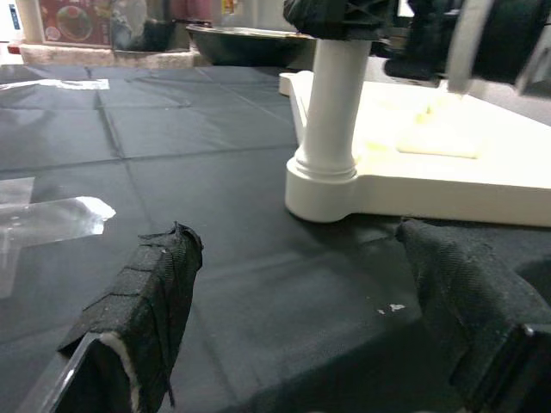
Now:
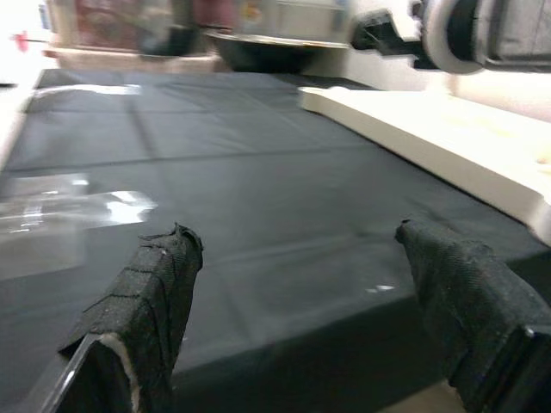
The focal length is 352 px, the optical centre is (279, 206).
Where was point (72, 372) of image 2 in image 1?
on the gripper
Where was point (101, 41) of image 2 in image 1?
[71, 37]
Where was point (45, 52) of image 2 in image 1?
[9, 49]
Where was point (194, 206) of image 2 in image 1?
[165, 213]
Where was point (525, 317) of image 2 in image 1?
on the gripper
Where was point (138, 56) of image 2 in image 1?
[111, 52]
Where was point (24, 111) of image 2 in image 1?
out of view
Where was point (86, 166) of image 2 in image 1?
[39, 169]
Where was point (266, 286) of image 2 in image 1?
[252, 311]
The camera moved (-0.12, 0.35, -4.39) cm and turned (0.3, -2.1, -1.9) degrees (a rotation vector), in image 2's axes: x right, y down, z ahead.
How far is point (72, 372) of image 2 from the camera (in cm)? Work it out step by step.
Match in image 1: it moves with the camera, so can't triangulate
Estimated depth ≈ 5.4 cm
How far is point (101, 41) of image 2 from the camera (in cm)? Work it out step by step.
Match in image 1: (71, 37)
Lens distortion: small
Without the rotation = (71, 37) rotated by (-0.3, 2.1, 1.9) degrees = (94, 36)
Shift in x = 94 − 101 = -7 px, too small to triangulate
Estimated depth ≈ 110.4 cm
